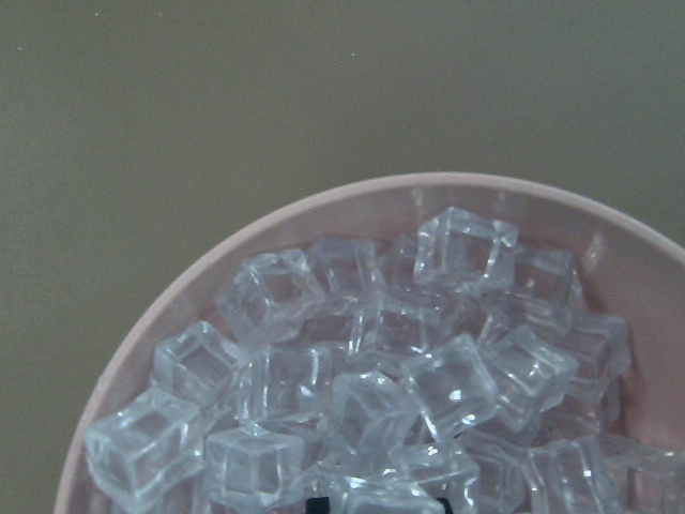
Q1. Is it more than 4 inches from the camera to the surface at (165, 213)?
A1. yes

Q2. From the camera, how far is the surface at (668, 43) in inches?
A2. Close to 9.1 inches.

Q3. Can you tell how far the surface at (652, 42) is from the camera in inches?
A3. Around 9.1 inches.

Q4. Find the distance between the surface at (314, 422) and the camera. In inches, please.
A4. It's roughly 6.1 inches from the lens.

Q5. From where this photo was taken, how far away is the surface at (32, 106) in inches?
A5. It's about 9.8 inches away.

Q6. Say the depth of the surface at (49, 231). In inches, please.
A6. Depth: 9.5 inches.

Q7. In this picture, how far from the camera is the surface at (99, 184) in inches?
A7. Looks like 9.5 inches.

